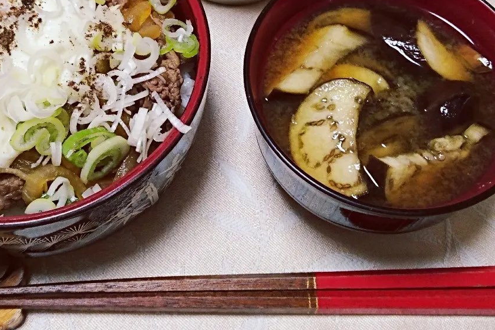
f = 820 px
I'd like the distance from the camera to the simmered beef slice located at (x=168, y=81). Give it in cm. About 32.2 cm from the camera.
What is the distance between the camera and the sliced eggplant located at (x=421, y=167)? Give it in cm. Somewhere near 32.1 cm.
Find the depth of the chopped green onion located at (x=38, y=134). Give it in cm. Close to 30.2 cm.
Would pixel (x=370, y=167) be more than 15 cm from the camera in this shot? Yes.
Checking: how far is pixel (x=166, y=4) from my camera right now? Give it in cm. Approximately 33.6 cm.
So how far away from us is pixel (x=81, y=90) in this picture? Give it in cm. 31.3 cm from the camera.
